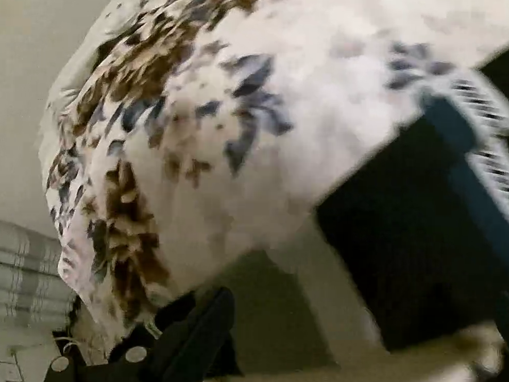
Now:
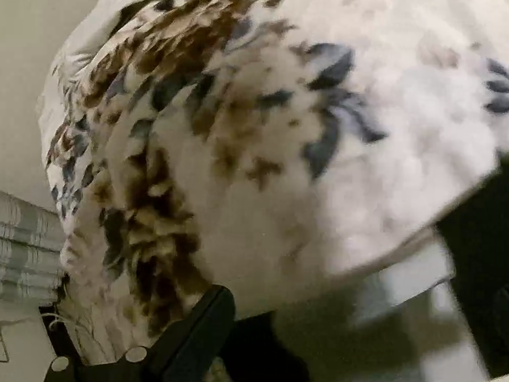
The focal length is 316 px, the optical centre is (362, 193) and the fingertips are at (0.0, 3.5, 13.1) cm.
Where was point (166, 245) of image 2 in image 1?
[134, 244]
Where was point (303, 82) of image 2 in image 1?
[229, 91]
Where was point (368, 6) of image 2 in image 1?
[289, 16]
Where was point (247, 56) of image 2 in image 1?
[188, 77]
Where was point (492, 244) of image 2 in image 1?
[382, 210]
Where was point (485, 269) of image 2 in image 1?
[374, 232]
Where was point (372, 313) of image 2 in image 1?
[276, 283]
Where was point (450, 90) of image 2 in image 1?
[352, 77]
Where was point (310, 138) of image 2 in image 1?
[232, 137]
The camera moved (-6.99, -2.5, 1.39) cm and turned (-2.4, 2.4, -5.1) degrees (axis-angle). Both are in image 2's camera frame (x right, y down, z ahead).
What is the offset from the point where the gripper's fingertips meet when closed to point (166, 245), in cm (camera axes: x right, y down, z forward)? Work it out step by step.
Same point in image 1: (134, 244)
Lens distortion: too large to triangulate
Depth ≈ 21.3 cm
Right of the camera ≈ -15.5 cm
Down from the camera ≈ 4.1 cm
From the fingertips = (right, down, depth) - fingertips = (-15.5, 4.1, 21.3) - (0.0, 3.5, 13.1) = (-15.5, 0.6, 8.2) cm
Is that point where the fingertips would close? no
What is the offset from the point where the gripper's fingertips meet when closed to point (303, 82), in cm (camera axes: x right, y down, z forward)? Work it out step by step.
Same point in image 1: (229, 91)
Lens distortion: too large to triangulate
Depth ≈ 21.8 cm
Right of the camera ≈ -4.4 cm
Down from the camera ≈ -8.1 cm
From the fingertips = (right, down, depth) - fingertips = (-4.4, -8.1, 21.8) - (0.0, 3.5, 13.1) = (-4.4, -11.6, 8.7) cm
Is that point where the fingertips would close? no
